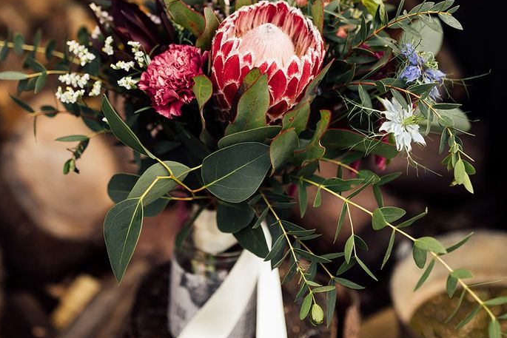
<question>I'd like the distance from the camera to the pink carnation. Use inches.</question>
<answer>~28.7 in</answer>
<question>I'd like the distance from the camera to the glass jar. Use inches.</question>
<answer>~35.1 in</answer>
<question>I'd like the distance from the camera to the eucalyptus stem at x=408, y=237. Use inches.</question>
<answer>~27.1 in</answer>
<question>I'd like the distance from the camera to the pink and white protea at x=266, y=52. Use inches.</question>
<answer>~28.1 in</answer>
